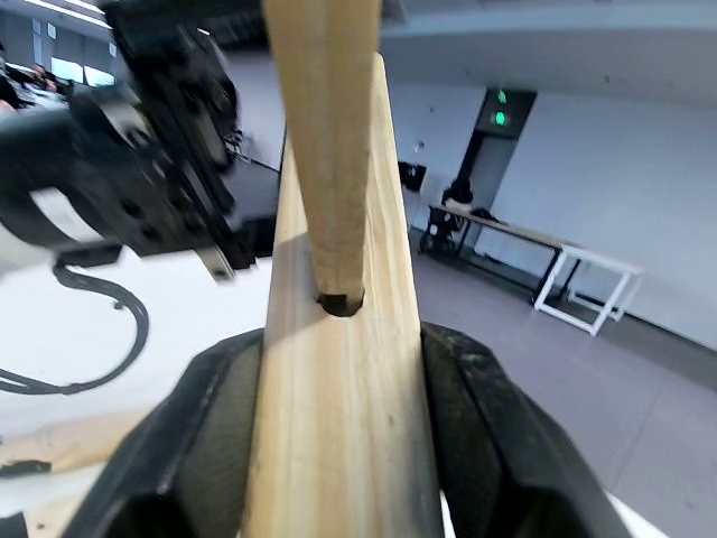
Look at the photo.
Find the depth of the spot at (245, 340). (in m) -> 0.082 m from the camera.
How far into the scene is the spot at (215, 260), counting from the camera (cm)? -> The camera is 16.2 cm from the spot at (215, 260).
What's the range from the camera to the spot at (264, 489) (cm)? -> 7.0 cm or so.
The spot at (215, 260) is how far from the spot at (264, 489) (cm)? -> I get 11.7 cm.
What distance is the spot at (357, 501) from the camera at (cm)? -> Roughly 6.9 cm from the viewpoint.
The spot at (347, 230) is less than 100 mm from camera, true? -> yes
